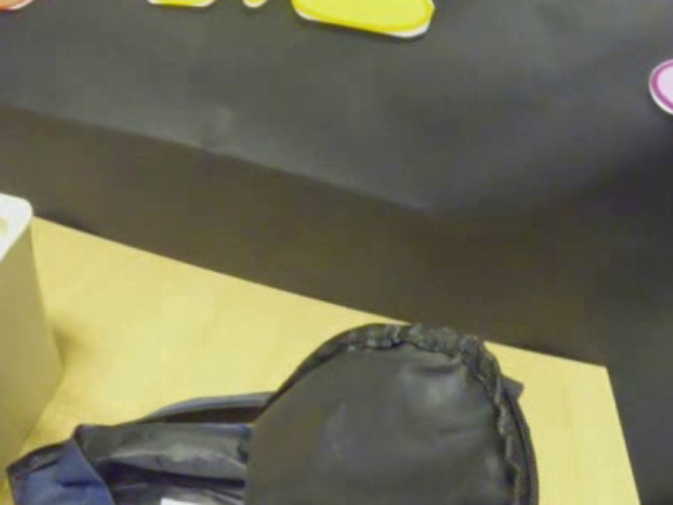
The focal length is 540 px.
Q1. Checking: how far is point column 644, row 482 from my camera right now (millimetres)?
A1. Roughly 640 millimeters.

Q2. Point column 543, row 25: less than 250 millimeters from camera?
A2. No.

Q3. What depth does the camera see point column 272, row 492 at (millimetres)?
A3. Roughly 164 millimeters.

